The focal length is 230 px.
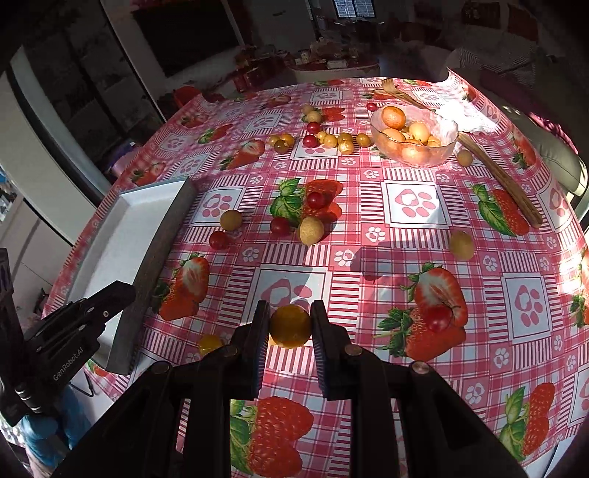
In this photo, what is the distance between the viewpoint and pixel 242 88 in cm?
251.8

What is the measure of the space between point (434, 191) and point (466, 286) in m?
0.122

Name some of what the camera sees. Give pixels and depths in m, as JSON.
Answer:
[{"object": "red-checked strawberry tablecloth", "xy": [405, 257], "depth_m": 0.192}, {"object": "round yellow-orange cherry tomato", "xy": [290, 325], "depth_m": 0.112}]

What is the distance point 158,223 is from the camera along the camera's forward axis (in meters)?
0.316

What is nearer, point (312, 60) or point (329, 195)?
point (329, 195)

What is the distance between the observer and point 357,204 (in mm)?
239

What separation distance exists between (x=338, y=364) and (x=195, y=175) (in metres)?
0.395

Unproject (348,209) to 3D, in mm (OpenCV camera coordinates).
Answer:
(65, -46, 238)

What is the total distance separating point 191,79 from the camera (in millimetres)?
1978

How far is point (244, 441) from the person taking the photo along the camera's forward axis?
135mm

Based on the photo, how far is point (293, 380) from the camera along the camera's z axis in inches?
6.31

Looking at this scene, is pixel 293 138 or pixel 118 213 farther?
pixel 118 213

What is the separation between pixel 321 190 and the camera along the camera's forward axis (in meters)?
0.265

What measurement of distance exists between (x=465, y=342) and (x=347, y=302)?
115 millimetres

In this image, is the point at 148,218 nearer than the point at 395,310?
No

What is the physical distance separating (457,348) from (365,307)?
9.2 centimetres

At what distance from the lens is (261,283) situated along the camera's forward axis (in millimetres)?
216

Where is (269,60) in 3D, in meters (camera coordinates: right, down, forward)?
(-0.301, -2.962, 2.576)
